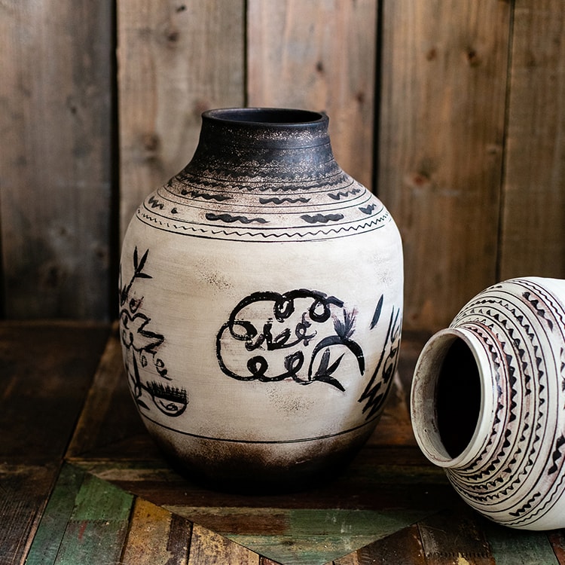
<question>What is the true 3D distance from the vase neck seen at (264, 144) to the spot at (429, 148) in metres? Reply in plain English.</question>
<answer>Straight line: 0.44 m.</answer>
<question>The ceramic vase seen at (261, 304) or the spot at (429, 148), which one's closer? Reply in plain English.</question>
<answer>The closer one is the ceramic vase seen at (261, 304).</answer>
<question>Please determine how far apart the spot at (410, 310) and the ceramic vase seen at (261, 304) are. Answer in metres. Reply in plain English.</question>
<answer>About 0.55 m apart.</answer>
